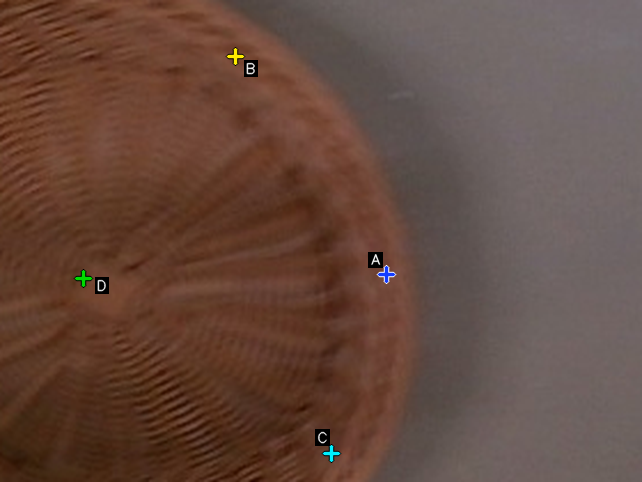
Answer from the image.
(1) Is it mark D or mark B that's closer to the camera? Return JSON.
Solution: {"estimate": "mark B"}
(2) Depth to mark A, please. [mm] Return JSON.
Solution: {"estimate_mm": 370}
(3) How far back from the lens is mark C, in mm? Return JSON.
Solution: {"estimate_mm": 407}
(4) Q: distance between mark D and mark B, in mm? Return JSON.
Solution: {"estimate_mm": 146}
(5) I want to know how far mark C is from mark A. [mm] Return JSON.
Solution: {"estimate_mm": 94}
